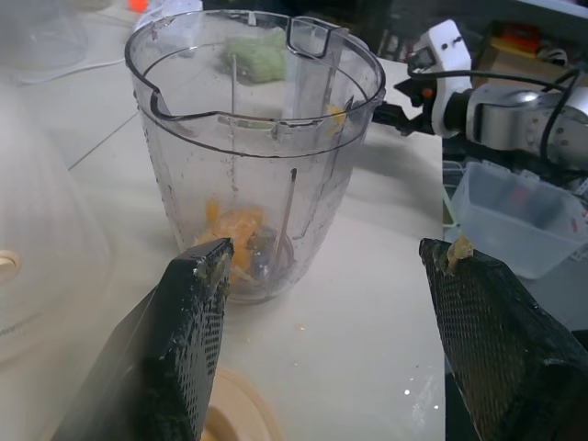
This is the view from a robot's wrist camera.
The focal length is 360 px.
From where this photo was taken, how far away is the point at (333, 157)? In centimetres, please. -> 17.7
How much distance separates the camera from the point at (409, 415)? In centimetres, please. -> 24.2
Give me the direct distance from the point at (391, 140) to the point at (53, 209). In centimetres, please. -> 40.6
